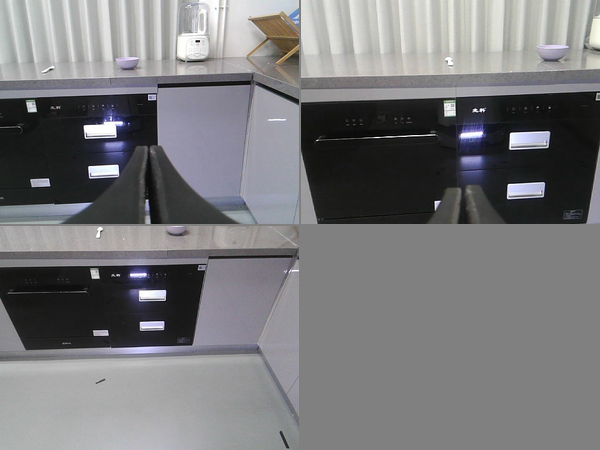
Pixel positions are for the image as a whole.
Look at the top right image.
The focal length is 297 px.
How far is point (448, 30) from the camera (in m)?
1.648
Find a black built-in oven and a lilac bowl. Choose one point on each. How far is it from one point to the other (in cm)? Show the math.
Black built-in oven: at (377, 162), depth ~ 116.2 cm
Lilac bowl: at (552, 52), depth ~ 125.3 cm
Offset across the image ~ 84.3 cm
Depth offset = 125.3 - 116.2 = 9.1 cm
Total distance = sqrt(offset across the image**2 + depth offset**2) = sqrt(84.3**2 + 9.1**2) = 84.8 cm
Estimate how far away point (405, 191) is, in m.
1.237
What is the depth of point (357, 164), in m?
1.129
